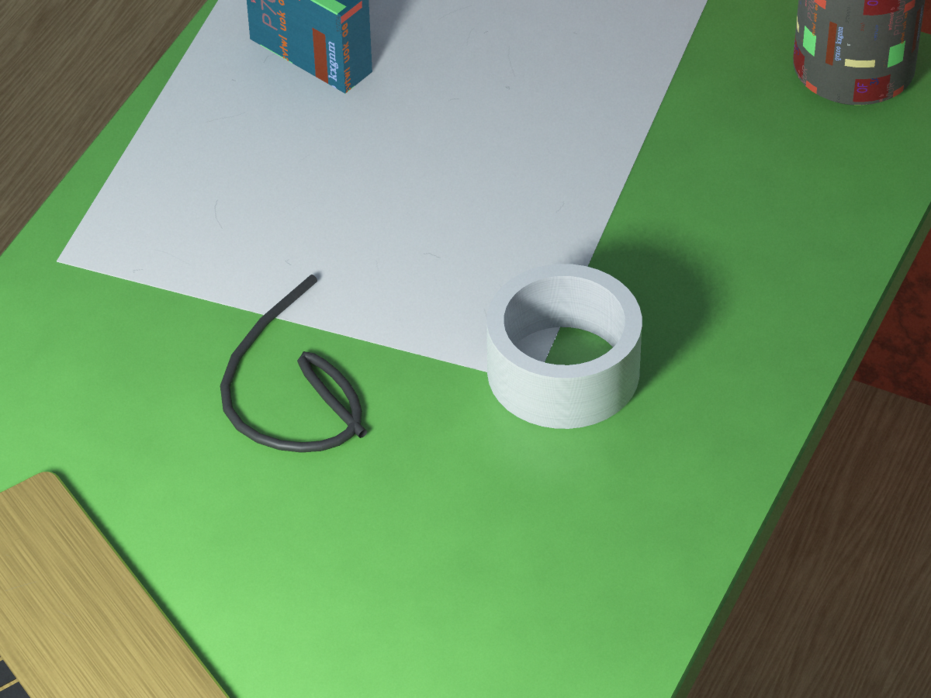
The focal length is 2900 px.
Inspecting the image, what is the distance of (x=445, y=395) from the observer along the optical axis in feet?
6.03

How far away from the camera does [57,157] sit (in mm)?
3100

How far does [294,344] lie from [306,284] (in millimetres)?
48

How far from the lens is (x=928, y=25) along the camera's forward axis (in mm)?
2512

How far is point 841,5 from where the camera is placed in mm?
1941

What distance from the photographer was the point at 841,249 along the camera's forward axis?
1.92 meters

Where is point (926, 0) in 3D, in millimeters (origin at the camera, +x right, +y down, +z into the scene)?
(397, -300, 2493)

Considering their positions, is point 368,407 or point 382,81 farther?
point 382,81

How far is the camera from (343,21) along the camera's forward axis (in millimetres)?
1976

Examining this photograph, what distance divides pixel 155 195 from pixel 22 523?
0.980 ft

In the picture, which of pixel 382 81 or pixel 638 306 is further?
pixel 382 81

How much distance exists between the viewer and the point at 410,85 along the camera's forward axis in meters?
2.03

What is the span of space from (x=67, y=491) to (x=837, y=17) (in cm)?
61.0

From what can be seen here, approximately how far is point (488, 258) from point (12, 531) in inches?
14.69

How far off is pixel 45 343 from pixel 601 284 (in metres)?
0.36

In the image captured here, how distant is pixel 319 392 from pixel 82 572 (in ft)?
0.66

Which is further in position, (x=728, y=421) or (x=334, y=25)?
(x=334, y=25)

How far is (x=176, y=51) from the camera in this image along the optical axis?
2.06 meters

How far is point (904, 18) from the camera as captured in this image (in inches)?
76.92

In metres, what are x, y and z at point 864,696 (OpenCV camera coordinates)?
(0.361, 0.314, 2.618)

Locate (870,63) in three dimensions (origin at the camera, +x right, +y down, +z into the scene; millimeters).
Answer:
(276, -194, 1975)
